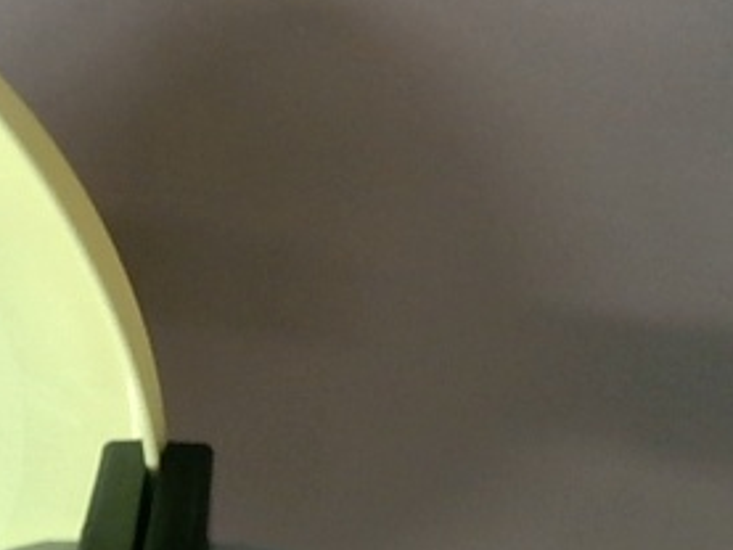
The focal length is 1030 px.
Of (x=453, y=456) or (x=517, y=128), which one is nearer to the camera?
(x=517, y=128)

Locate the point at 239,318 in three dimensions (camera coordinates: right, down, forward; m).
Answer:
(-0.037, 0.013, 0.302)

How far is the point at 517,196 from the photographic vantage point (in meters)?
0.27

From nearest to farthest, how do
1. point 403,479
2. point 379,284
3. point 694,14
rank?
point 694,14
point 379,284
point 403,479

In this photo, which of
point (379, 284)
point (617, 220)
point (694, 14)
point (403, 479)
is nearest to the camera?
point (694, 14)

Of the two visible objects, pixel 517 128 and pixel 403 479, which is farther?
pixel 403 479

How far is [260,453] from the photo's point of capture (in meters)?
0.32

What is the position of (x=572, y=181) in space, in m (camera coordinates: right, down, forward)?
(0.051, -0.024, 0.266)

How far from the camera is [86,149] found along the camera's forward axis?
0.29m

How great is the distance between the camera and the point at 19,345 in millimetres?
166

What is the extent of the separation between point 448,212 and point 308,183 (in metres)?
0.04

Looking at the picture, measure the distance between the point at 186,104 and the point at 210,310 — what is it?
62mm

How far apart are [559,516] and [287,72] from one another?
0.470ft

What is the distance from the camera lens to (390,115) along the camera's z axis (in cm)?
27.0

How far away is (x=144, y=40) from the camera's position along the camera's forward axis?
278 millimetres

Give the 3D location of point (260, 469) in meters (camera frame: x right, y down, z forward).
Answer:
(-0.033, 0.058, 0.319)

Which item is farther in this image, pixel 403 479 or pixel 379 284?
pixel 403 479

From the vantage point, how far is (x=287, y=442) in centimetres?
31.3

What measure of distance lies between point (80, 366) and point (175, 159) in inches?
5.26

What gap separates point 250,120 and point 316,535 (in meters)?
0.13

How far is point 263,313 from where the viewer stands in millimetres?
299

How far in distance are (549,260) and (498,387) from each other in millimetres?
39

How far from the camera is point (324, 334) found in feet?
0.97
